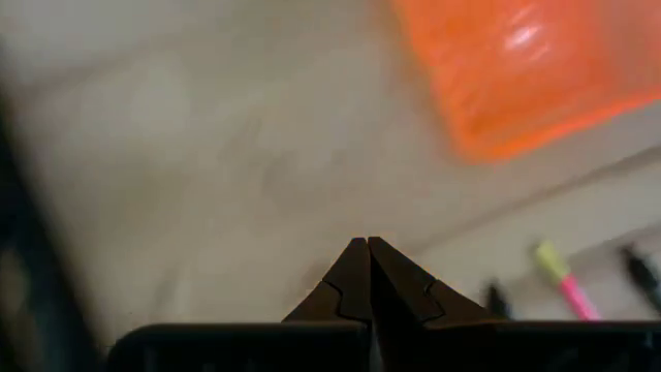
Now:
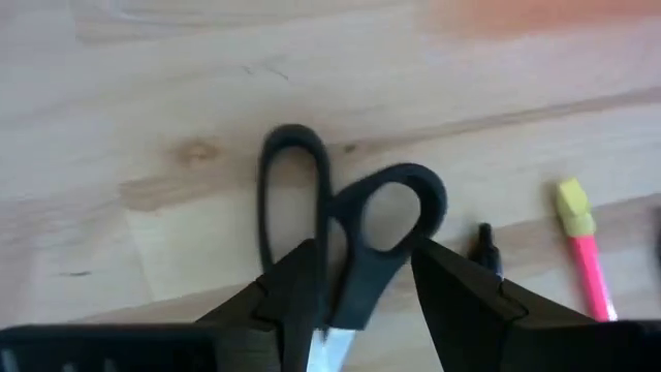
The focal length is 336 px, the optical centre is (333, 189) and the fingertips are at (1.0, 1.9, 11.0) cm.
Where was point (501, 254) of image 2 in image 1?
[510, 297]
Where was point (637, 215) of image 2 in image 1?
[606, 255]
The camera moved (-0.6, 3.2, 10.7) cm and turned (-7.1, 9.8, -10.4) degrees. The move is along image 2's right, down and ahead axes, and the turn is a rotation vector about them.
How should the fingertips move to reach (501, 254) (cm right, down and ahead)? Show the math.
Match in image 1: (510, 297)
Lens distortion: small
Without the rotation = (510, 297) rotated by (7.1, -9.8, 10.4) degrees = (422, 269)
Parallax in x = 422 − 501 = -79 px
Pixels from centre = 422 − 333 = 89 px
Depth = (focal length × move right − pixels from centre × move ahead) ÷ parallax = (336 × (-0.6) − 89 × 10.7) ÷ (-79) = (-201.6 − 952.3) ÷ (-79) = -1153.9 ÷ (-79) = 14.6 cm
Right of the camera = (x − centre x) × depth ÷ focal length = (501 − 333) × 14.6 ÷ 336 = 7.3 cm
Down from the camera = (y − centre y) × depth ÷ focal length = (254 − 189) × 14.6 ÷ 336 = 2.8 cm
Offset = (right, down, depth) − fingertips = (7.3, 2.8, 14.6) − (1.0, 1.9, 11.0) = (6.3, 0.9, 3.6) cm
Between the fingers? no
